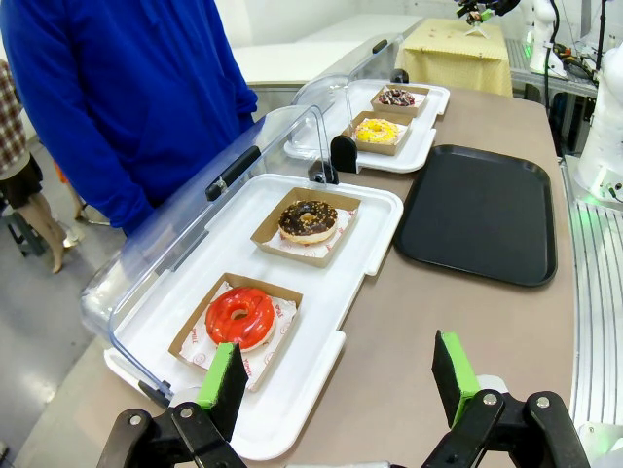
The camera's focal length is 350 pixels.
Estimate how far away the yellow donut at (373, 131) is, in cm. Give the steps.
Physical size ≈ 9.5 cm
Edges: (355, 131), (398, 131)
Apparent size = 398 − 355 = 43 px
Depth = focal length × physical size ÷ apparent size = 350 × 9.5 ÷ 43 = 77.3 cm
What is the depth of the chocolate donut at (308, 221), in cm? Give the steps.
Physical size ≈ 9.2 cm
Edges: (278, 222), (336, 222)
Apparent size = 336 − 278 = 58 px
Depth = focal length × physical size ÷ apparent size = 350 × 9.2 ÷ 58 = 55.5 cm
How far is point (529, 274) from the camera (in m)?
0.456
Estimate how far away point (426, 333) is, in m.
0.421
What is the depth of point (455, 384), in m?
0.101
